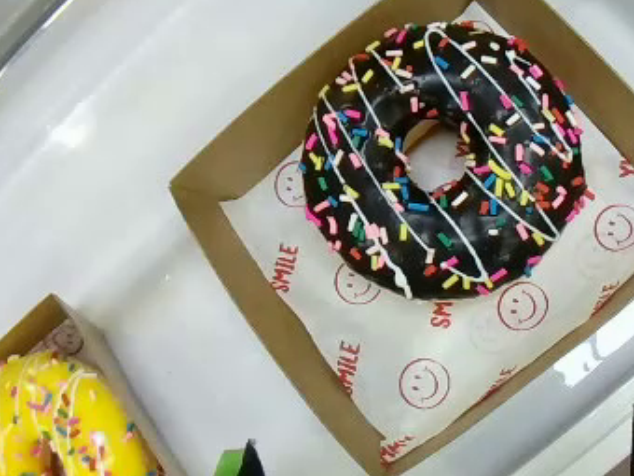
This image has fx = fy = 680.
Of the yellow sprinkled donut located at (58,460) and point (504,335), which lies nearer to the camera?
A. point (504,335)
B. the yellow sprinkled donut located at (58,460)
A
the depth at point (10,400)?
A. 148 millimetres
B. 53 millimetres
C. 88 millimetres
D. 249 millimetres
D
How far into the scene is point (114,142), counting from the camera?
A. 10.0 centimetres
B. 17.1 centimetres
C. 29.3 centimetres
C
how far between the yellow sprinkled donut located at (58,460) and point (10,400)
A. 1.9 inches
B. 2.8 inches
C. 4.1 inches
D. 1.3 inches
D
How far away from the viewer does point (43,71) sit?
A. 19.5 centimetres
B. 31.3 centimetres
B
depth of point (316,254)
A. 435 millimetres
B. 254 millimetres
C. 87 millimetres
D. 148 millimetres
B
